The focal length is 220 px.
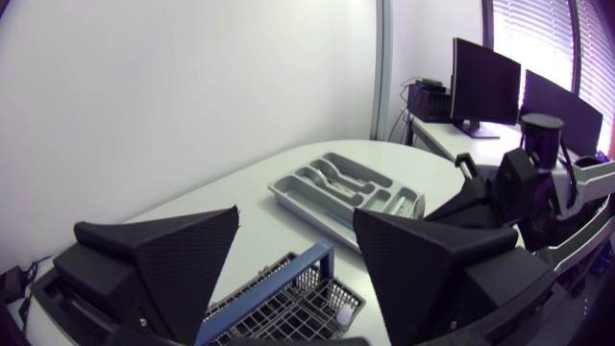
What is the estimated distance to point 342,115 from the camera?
1130mm

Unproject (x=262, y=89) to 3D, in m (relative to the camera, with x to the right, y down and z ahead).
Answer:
(-0.129, -0.242, 0.754)

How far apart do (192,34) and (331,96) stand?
695 millimetres

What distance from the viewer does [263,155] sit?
33.99 inches

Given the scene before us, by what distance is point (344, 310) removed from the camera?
21.2 centimetres

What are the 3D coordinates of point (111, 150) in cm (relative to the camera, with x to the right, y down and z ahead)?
(-52.9, -1.8, 45.0)

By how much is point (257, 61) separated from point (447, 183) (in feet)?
2.62

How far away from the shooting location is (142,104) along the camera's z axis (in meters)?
0.48

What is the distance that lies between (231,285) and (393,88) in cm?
151.3

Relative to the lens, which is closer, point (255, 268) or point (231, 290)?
point (231, 290)

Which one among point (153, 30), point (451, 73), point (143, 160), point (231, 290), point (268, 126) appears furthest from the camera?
point (451, 73)

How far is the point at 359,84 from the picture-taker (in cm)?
114.7

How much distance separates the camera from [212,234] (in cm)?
7.7

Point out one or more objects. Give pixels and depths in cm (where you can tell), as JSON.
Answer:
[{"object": "organizer", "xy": [287, 196]}, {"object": "basket", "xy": [287, 303], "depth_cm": 24.7}]

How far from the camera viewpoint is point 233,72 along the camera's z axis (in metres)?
0.65

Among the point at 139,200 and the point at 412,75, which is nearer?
the point at 139,200

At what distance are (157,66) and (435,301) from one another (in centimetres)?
67.5

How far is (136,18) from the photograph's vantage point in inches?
14.55
